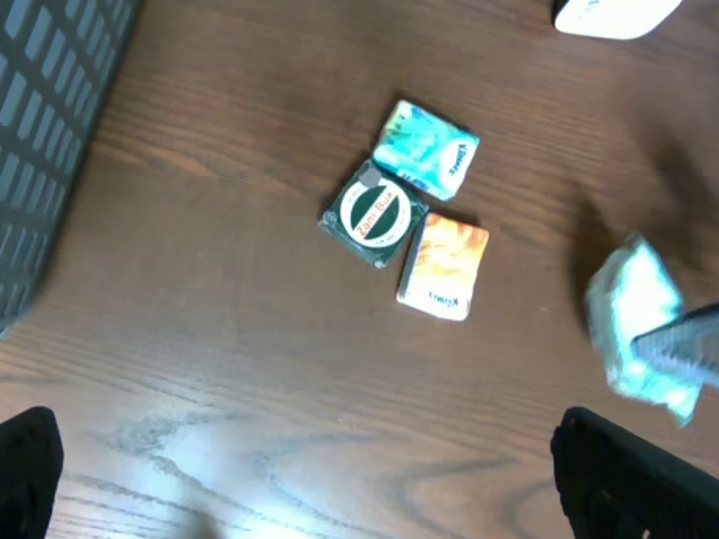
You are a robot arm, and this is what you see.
A gripper closing on the green packet @ <373, 216> needs an opening of about 6 cm.
The distance from the camera to the pale mint soft plastic packet @ <633, 296> is 34 cm.
The scene depth at the green packet @ <373, 216> is 40 cm.
